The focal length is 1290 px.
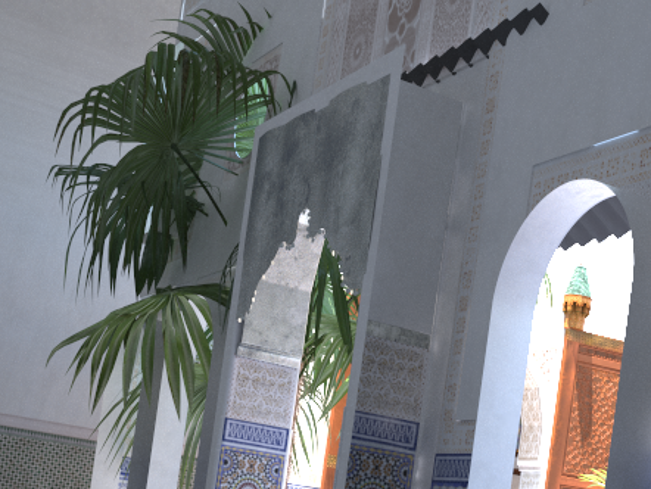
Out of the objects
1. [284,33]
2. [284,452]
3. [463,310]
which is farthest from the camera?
[284,33]

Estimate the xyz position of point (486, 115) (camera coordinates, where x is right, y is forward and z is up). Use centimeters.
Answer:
(53, 440, 42)

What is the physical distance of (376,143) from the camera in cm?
444

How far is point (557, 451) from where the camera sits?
8485 mm

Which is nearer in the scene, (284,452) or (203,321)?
(284,452)

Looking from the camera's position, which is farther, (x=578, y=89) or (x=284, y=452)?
(x=284, y=452)

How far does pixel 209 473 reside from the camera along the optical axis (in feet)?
17.0

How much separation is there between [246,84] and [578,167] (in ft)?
7.69

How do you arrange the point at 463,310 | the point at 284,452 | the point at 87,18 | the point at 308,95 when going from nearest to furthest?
1. the point at 463,310
2. the point at 284,452
3. the point at 308,95
4. the point at 87,18

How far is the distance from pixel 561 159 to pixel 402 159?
678 mm

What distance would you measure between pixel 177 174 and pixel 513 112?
247cm

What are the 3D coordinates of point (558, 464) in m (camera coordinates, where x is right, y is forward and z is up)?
(1.54, 8.47, -1.43)

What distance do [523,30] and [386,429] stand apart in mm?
1337

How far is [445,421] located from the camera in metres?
4.17

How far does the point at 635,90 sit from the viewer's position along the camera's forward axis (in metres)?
3.66

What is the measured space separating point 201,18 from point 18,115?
398cm

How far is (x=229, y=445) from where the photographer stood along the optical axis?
517 cm

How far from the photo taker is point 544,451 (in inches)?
336

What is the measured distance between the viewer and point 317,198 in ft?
15.7

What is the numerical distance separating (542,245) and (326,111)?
132 centimetres

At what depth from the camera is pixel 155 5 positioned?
10825 mm

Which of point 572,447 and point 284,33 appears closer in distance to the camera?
point 284,33

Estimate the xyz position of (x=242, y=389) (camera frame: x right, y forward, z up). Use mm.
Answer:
(-334, 5231, -573)
